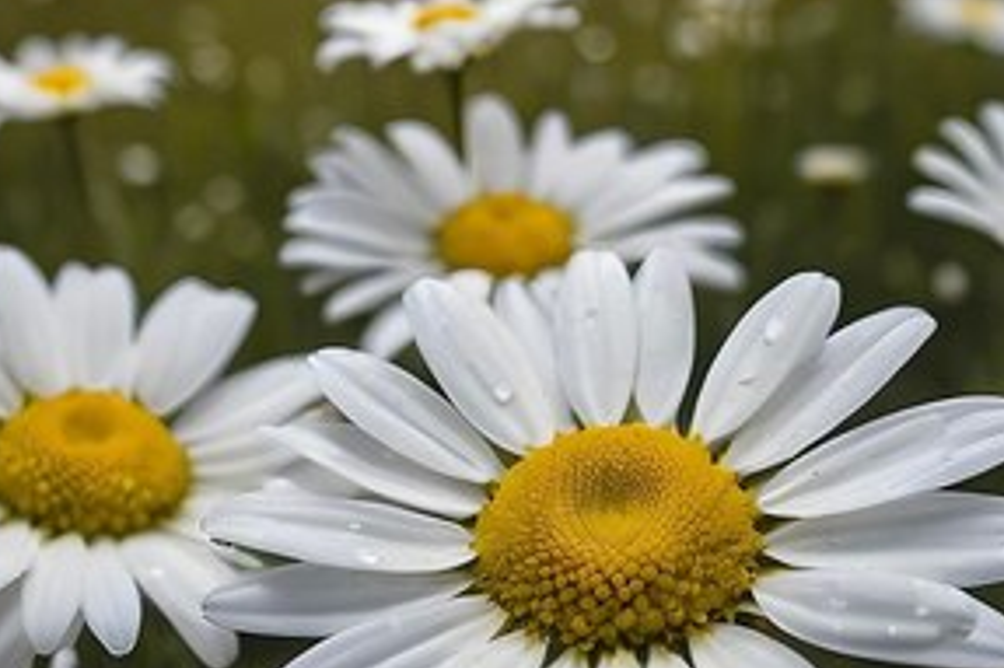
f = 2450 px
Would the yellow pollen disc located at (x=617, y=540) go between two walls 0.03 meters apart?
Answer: Yep
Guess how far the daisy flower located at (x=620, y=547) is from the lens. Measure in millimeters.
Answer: 144 millimeters
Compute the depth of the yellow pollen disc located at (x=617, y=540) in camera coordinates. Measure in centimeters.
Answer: 14.5 centimeters
